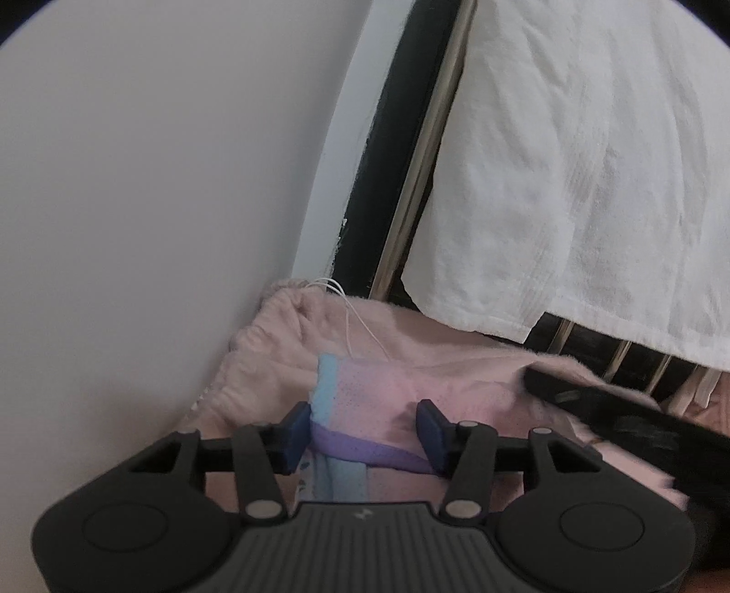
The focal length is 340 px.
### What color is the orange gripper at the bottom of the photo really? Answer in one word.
Black

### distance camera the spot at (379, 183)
It's roughly 41.6 centimetres from the lens.

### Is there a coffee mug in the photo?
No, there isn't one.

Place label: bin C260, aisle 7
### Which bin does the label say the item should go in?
The label says it should go in bin C260.

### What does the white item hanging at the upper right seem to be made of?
It seems to be made of woven fabric.

